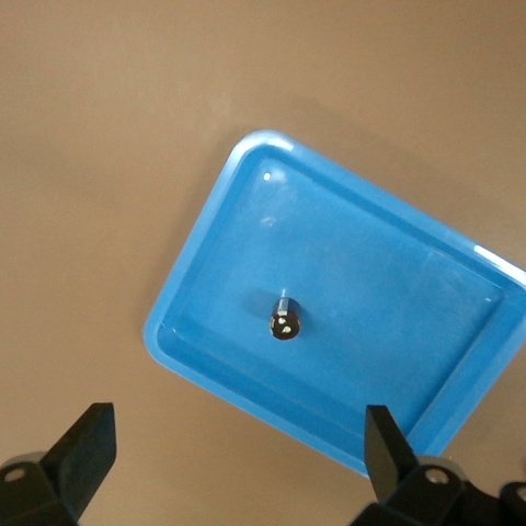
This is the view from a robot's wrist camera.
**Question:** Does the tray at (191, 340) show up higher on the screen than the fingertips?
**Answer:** yes

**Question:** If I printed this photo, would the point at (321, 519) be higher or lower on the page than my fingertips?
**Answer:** lower

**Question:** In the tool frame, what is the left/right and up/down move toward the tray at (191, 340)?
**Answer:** 73 mm to the left, then 44 mm down

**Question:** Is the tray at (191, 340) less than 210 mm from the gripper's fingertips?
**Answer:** no

